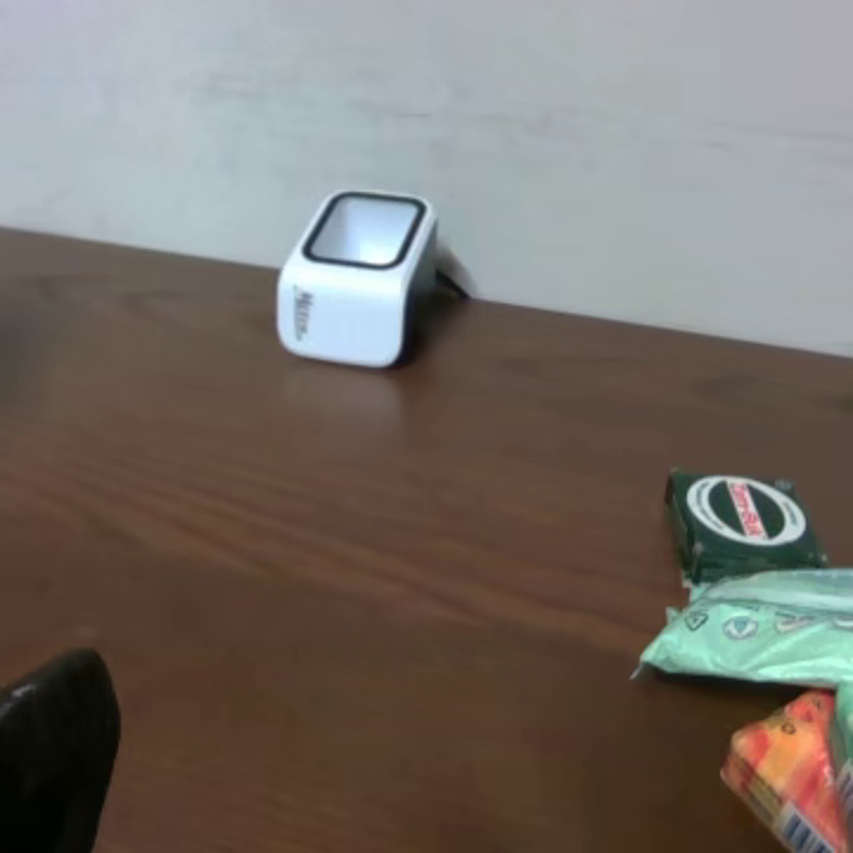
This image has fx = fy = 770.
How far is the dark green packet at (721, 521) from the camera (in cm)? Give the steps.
Physical size ≈ 6.3 cm
Edges: (673, 528), (802, 511)
Size in the image = √((802 - 673)² + (528 - 511)²) = 130 px
Depth = focal length × physical size / size in the image = 770 × 6.3 / 130 = 37.3 cm
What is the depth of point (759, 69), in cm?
50.2
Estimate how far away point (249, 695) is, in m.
0.290
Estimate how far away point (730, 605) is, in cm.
28.8
